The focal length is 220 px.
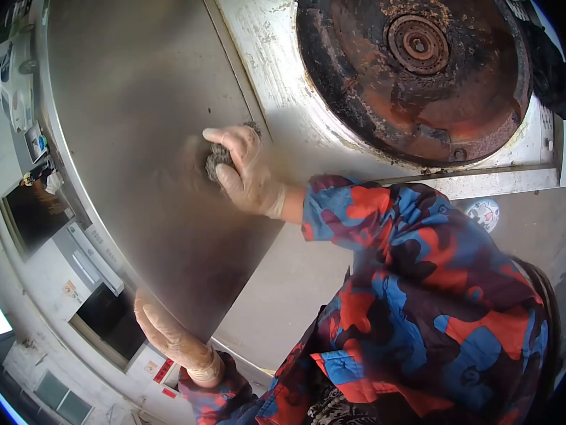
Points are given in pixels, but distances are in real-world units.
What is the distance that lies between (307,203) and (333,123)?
0.580 ft

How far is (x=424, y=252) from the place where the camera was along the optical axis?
0.195 m

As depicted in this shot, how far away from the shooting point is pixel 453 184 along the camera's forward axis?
11.62 inches

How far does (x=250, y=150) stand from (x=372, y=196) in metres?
0.170

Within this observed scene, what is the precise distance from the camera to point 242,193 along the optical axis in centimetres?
26.0

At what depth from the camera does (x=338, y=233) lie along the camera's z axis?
287 millimetres

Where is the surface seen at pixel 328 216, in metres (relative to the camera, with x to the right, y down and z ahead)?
(0.061, 0.005, 0.291)

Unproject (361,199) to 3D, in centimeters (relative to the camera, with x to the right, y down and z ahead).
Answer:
(10.5, -1.7, 27.7)

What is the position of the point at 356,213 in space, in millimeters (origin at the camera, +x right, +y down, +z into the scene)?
(96, 1, 271)

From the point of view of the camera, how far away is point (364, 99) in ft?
0.839

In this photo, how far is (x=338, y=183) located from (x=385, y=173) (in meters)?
0.132

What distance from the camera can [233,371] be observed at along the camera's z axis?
0.276 meters

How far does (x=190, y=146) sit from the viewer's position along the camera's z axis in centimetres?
24.8

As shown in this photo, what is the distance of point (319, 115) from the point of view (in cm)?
36.4

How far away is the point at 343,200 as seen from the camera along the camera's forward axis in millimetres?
289
